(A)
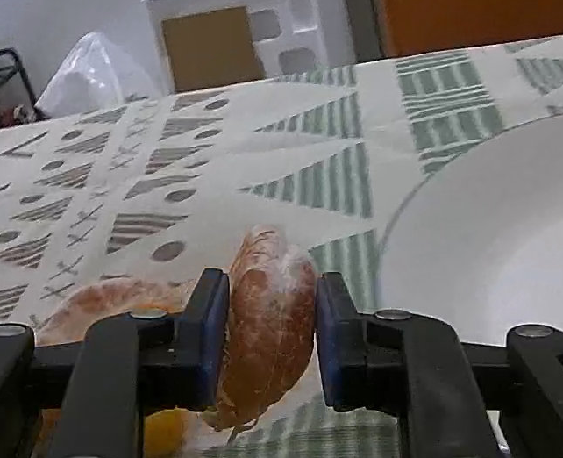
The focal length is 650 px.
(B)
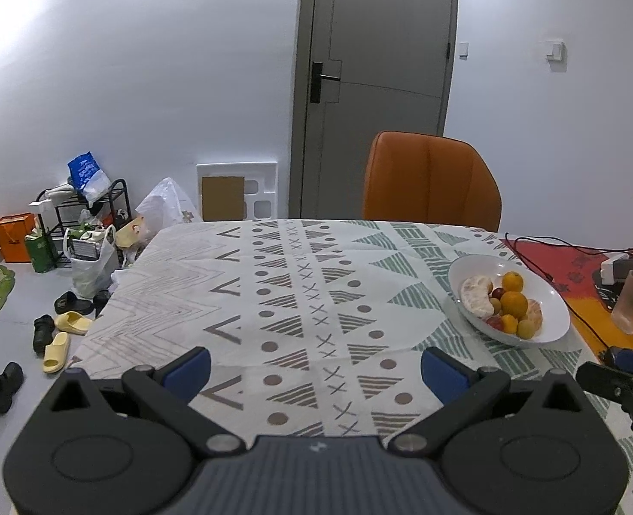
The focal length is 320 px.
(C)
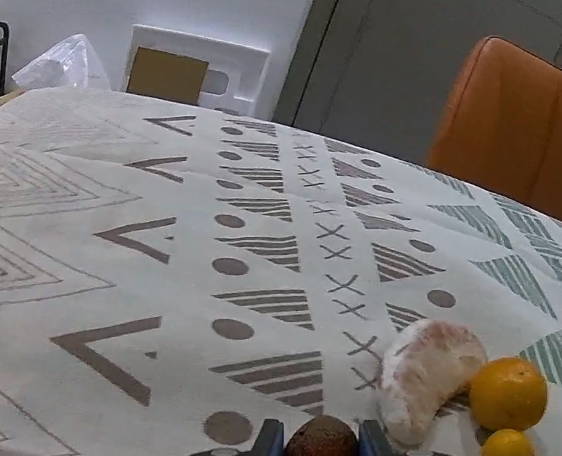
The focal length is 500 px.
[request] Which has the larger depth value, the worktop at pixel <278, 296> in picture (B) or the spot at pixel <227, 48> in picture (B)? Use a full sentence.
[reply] Of the pair the worktop at pixel <278, 296> in picture (B) and the spot at pixel <227, 48> in picture (B), the one farther out is the spot at pixel <227, 48> in picture (B).
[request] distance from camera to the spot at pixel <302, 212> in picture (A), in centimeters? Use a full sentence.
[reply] The spot at pixel <302, 212> in picture (A) has a depth from the camera of 34.3 cm.
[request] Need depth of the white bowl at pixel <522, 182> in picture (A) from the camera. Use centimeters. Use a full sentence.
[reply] The white bowl at pixel <522, 182> in picture (A) is at a depth of 28.8 cm.
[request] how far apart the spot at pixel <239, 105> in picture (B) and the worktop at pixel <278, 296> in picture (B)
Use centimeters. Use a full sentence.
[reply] The distance separating the spot at pixel <239, 105> in picture (B) and the worktop at pixel <278, 296> in picture (B) is roughly 147.2 cm.
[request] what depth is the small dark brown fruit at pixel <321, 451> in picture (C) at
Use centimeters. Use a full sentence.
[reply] The camera sees the small dark brown fruit at pixel <321, 451> in picture (C) at a depth of 12.6 cm.
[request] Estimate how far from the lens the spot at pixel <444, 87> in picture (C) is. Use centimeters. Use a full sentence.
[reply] The distance from the camera to the spot at pixel <444, 87> in picture (C) comes out to 159.8 cm.
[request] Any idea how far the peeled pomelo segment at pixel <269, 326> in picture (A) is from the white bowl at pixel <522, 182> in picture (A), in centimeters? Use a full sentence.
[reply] distance from the peeled pomelo segment at pixel <269, 326> in picture (A) to the white bowl at pixel <522, 182> in picture (A) is roughly 20.2 cm
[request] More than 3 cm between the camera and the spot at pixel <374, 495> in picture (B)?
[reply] yes
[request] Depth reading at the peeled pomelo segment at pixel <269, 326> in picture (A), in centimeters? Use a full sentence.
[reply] The distance from the camera to the peeled pomelo segment at pixel <269, 326> in picture (A) comes out to 12.6 cm.
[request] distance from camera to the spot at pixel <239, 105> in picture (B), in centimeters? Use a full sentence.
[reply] From where the picture was taken, the spot at pixel <239, 105> in picture (B) is about 154.3 cm away.
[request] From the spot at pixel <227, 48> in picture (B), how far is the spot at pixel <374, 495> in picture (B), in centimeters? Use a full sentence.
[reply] The spot at pixel <374, 495> in picture (B) lies at a distance from the spot at pixel <227, 48> in picture (B) of about 181.6 cm.
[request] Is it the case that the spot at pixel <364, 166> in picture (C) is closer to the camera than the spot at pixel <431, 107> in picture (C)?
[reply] yes
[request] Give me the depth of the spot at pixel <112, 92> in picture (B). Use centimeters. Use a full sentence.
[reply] From the lens, the spot at pixel <112, 92> in picture (B) is about 136.2 cm away.
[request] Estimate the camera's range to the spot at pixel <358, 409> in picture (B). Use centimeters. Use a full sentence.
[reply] The spot at pixel <358, 409> in picture (B) appears at a camera distance of 27.5 cm.
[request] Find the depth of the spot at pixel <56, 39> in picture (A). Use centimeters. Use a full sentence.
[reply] The depth of the spot at pixel <56, 39> in picture (A) is 180.5 cm.
